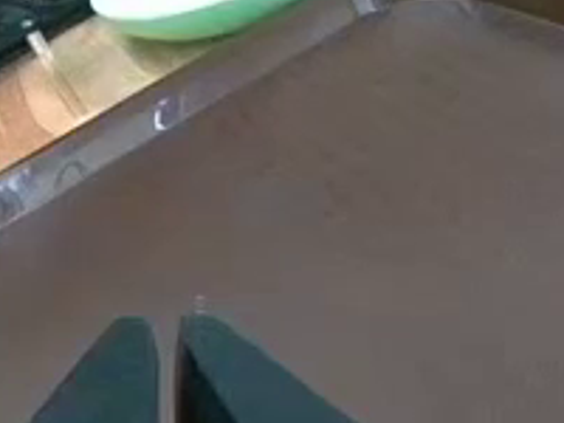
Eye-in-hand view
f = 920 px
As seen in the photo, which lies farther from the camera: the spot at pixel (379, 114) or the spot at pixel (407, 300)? Given the spot at pixel (379, 114) and the spot at pixel (407, 300), the farther one from the lens is the spot at pixel (379, 114).
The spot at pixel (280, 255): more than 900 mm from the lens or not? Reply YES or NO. NO
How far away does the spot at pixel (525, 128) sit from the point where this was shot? The distance from the camera to the spot at pixel (525, 128) is 396 mm.
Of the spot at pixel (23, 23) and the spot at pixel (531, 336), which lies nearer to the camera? In the depth comparison of the spot at pixel (23, 23) and the spot at pixel (531, 336), the closer one is the spot at pixel (531, 336).
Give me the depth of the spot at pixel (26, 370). The distance from the camera to the spot at pixel (26, 370) is 381 mm.
